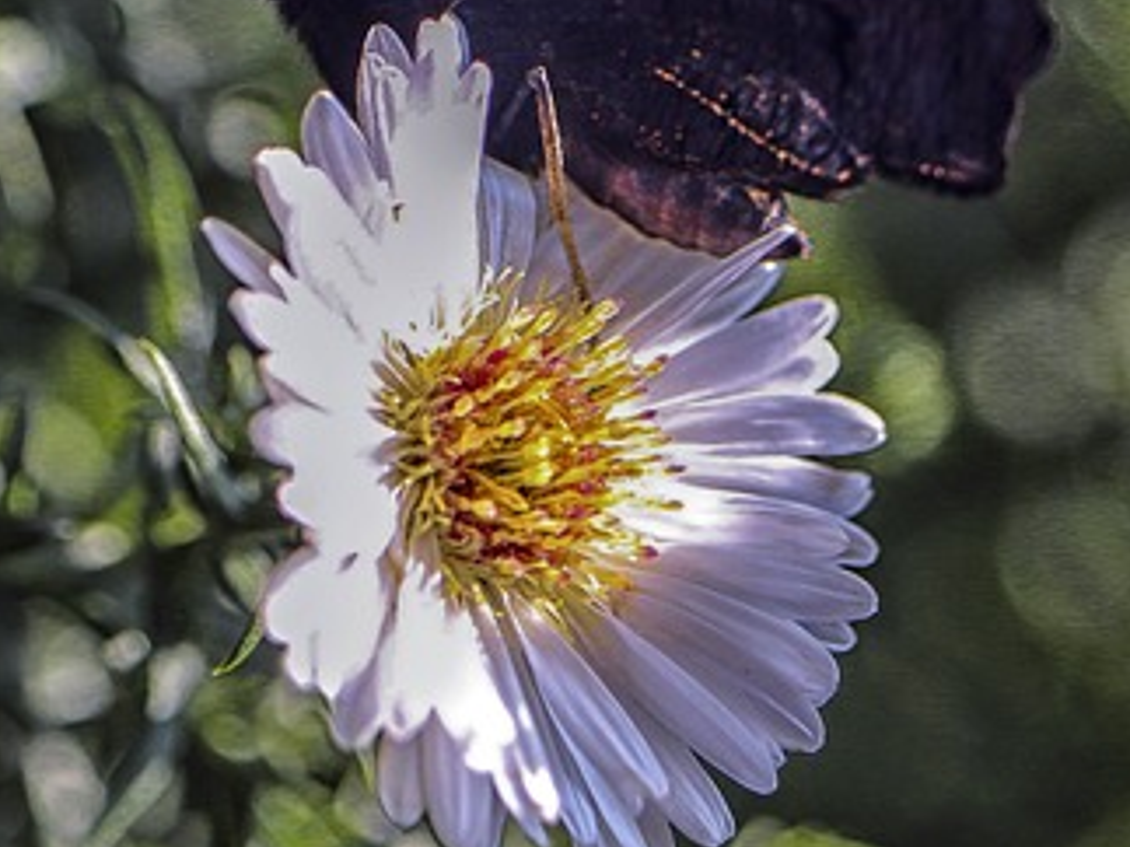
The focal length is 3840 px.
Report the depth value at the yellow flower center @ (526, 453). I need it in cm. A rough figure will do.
14 cm

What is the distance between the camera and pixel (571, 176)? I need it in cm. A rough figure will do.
14 cm

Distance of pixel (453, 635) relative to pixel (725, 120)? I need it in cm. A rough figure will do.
2 cm

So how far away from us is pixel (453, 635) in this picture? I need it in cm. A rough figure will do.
13 cm

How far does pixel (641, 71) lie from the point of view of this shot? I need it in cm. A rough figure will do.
14 cm

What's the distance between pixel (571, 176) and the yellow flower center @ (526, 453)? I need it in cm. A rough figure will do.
1 cm

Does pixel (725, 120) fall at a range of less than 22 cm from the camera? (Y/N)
Y

